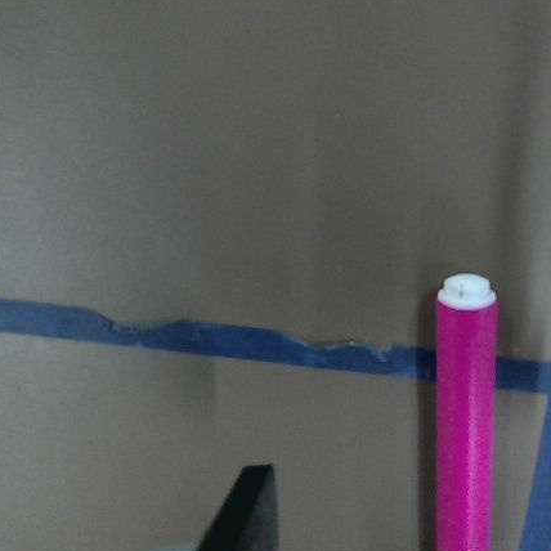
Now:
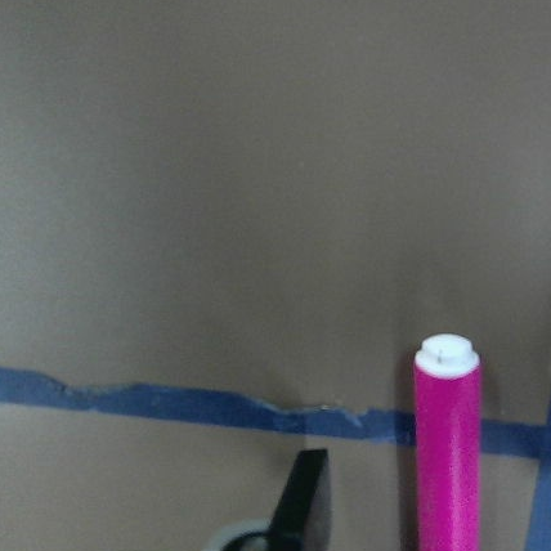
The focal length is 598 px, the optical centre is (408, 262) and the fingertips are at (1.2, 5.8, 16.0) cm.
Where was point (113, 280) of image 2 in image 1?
[160, 221]
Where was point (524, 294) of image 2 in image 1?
[536, 237]
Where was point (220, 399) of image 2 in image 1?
[257, 336]
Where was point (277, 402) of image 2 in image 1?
[308, 338]
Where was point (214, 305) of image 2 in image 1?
[253, 246]
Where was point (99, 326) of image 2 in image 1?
[146, 265]
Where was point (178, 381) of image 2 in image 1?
[218, 318]
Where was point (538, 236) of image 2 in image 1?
[550, 182]
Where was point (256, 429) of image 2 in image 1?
[289, 364]
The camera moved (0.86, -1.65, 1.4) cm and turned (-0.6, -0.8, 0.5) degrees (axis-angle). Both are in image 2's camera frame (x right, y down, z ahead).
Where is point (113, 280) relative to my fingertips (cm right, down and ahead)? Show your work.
Match in image 1: (160, 221)
Lens distortion: small
Without the rotation = (160, 221) rotated by (0.6, 0.8, -0.5) degrees = (169, 217)
Shift in y = 217 - 280 = -63 px
Pixels from centre = 217 - 262 = -45 px
Depth = (focal length * move down - pixels from centre * move ahead) / shift = (598 * (-1.65) - (-45) * 1.4) / (-63) = (-986.7 - (-63)) / (-63) = -923.7 / (-63) = 14.7 cm
Right of the camera = (x - centre x) * depth / focal length = (113 - 408) * 14.7 / 598 = -7.3 cm
Down from the camera = (y - centre y) * depth / focal length = (280 - 262) * 14.7 / 598 = 0.4 cm
From the fingertips = (right, down, depth) - fingertips = (-7.3, 0.4, 14.7) - (1.2, 5.8, 16.0) = (-8.5, -5.4, -1.3) cm
Between the fingers? no
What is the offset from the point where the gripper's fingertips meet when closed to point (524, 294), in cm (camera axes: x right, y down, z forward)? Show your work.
Match in image 1: (536, 237)
Lens distortion: small
Without the rotation = (536, 237) rotated by (0.6, 0.8, -0.5) degrees = (545, 229)
Shift in y = 229 - 294 = -65 px
Pixels from centre = 229 - 262 = -33 px
Depth = (focal length * move down - pixels from centre * move ahead) / shift = (598 * (-1.65) - (-33) * 1.4) / (-65) = (-986.7 - (-46.2)) / (-65) = -940.5 / (-65) = 14.5 cm
Right of the camera = (x - centre x) * depth / focal length = (524 - 408) * 14.5 / 598 = 2.8 cm
Down from the camera = (y - centre y) * depth / focal length = (294 - 262) * 14.5 / 598 = 0.8 cm
From the fingertips = (right, down, depth) - fingertips = (2.8, 0.8, 14.5) - (1.2, 5.8, 16.0) = (1.6, -5.0, -1.5) cm
Between the fingers? no
